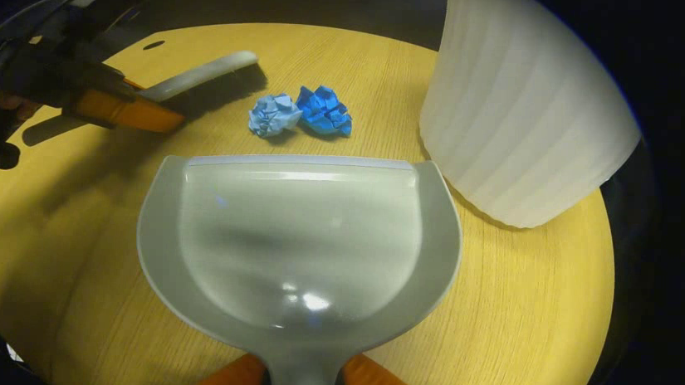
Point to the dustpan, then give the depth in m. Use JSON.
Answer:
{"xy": [296, 246], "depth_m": 0.166}

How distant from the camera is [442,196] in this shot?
17.8 cm

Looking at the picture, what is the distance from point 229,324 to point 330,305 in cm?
6.1

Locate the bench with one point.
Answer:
(525, 320)

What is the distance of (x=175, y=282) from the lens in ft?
0.399

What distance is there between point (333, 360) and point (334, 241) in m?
0.085

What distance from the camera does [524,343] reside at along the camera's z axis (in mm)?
175

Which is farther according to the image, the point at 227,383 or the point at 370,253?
the point at 370,253

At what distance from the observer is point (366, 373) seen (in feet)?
0.318

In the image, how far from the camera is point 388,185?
0.642 feet

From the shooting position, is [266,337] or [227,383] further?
[266,337]

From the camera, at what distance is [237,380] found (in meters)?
0.082

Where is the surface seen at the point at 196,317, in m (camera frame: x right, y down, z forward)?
(-0.073, 0.068, 0.108)

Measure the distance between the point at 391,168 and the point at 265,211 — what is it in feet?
0.316

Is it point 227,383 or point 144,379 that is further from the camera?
point 144,379

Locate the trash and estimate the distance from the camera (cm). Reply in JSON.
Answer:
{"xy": [292, 114], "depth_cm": 24.8}

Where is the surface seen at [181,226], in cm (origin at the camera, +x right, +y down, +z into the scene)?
(-10.4, 2.0, 15.5)

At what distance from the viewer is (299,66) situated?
358 millimetres

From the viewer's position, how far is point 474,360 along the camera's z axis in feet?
0.525

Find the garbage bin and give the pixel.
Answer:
(525, 121)
